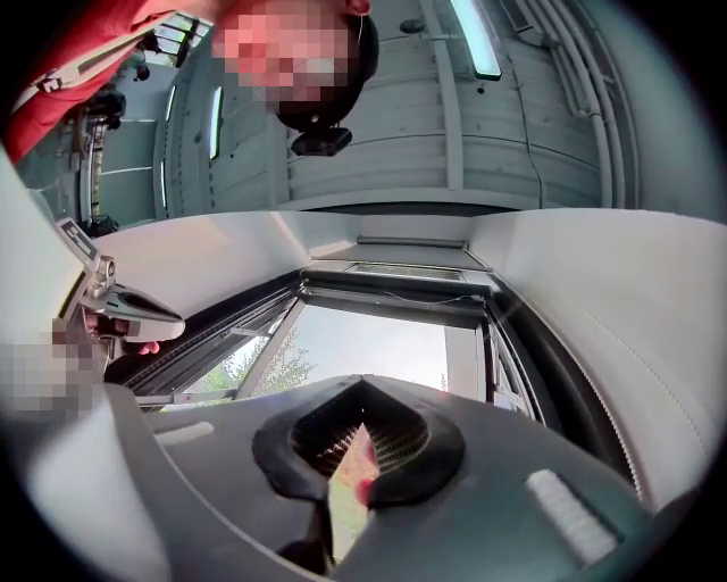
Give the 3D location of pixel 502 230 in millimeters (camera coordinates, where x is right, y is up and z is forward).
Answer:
(480, 207, 468)

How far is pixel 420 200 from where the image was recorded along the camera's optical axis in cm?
112.3

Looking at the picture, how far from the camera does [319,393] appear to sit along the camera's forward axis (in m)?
0.08

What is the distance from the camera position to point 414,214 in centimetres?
111.4

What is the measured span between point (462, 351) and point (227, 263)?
71.4 cm

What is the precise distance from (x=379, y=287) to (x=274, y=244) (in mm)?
394

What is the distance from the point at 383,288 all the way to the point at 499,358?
386mm

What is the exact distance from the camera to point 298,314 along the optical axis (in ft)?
2.16

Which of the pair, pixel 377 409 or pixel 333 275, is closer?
pixel 377 409

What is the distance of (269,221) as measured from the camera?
20.49 inches

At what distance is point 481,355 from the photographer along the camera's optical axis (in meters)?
0.40

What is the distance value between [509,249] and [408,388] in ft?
1.91

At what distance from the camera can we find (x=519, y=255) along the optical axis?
0.36m

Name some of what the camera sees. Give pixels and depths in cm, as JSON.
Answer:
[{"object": "dark bar", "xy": [391, 299], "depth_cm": 54.9}]

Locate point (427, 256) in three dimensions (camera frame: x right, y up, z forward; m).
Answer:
(0.349, 0.182, 0.845)

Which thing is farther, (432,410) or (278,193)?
(278,193)

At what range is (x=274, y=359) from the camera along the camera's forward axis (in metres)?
0.54

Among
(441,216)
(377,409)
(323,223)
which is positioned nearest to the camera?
(377,409)
